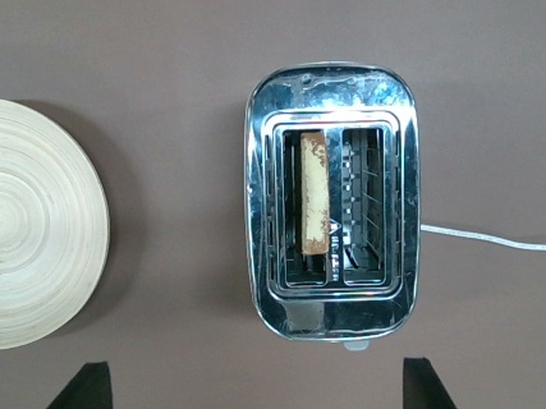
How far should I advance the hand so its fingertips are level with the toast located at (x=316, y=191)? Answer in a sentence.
I'd say 24.6 cm.
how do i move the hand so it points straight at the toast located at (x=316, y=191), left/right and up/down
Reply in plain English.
Needs 3.4 cm right and 3.0 cm up to point at the toast located at (x=316, y=191).
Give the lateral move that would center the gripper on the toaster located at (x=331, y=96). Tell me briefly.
Probably 4.9 cm right.
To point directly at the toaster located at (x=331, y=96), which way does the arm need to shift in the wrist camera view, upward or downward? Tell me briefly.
Up, as the camera sees it.
